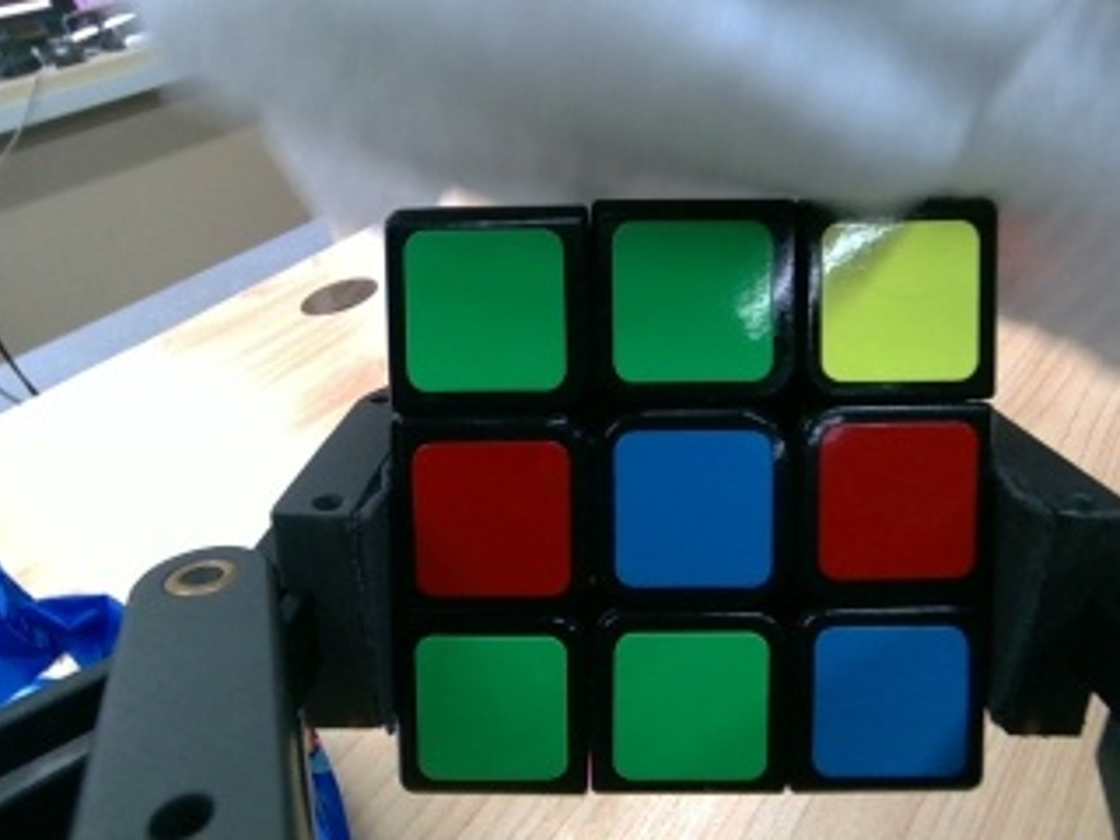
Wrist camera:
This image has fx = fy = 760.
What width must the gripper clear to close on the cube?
0.6 in.
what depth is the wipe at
3.0 in.
